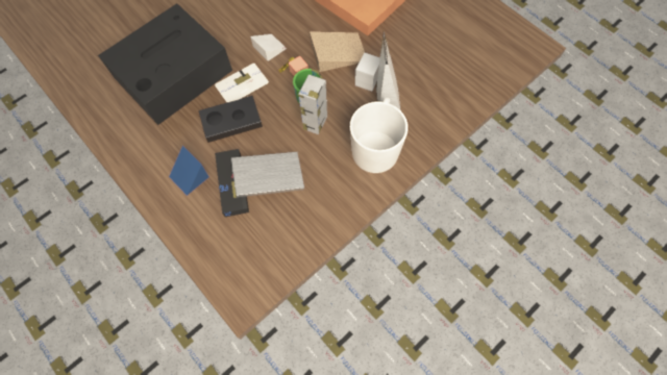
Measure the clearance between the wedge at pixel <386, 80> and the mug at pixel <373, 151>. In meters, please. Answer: Roughly 0.006 m.
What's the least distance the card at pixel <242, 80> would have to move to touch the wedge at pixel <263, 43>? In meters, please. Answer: Roughly 0.023 m.
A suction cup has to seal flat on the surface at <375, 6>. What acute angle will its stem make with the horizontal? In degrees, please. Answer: Roughly 90°.
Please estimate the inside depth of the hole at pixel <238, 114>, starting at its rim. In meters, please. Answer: Roughly 0.011 m.
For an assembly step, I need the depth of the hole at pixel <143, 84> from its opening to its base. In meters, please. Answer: Roughly 0.020 m.
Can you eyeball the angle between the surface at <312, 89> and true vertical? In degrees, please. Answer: Roughly 90°.
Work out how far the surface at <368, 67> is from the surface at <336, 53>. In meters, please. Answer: Roughly 0.083 m.
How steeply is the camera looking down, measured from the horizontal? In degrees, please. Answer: Roughly 67°.
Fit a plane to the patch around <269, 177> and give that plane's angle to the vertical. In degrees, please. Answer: Roughly 79°.
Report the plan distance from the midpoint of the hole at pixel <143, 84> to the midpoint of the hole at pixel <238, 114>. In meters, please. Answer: Roughly 0.158 m.
